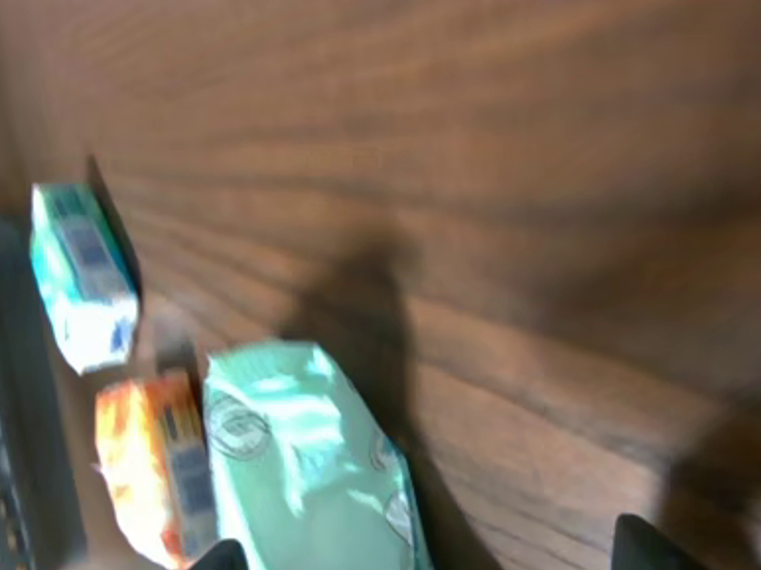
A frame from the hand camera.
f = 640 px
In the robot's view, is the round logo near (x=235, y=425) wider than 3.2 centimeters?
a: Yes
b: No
b
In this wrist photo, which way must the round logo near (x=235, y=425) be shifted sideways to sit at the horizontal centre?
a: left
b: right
b
